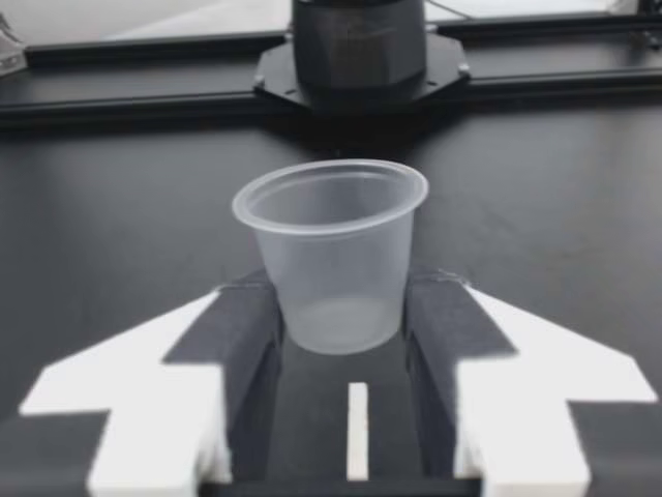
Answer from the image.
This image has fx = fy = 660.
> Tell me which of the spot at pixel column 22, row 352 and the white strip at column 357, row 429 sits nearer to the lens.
white strip at column 357, row 429
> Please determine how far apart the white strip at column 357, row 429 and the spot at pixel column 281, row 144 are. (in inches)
12.1
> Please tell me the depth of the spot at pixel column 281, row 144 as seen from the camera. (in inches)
22.2
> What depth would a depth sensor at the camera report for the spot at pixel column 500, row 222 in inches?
17.6
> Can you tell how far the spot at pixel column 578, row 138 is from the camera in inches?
20.9
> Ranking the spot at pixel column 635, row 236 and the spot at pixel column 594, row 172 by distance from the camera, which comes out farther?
spot at pixel column 594, row 172
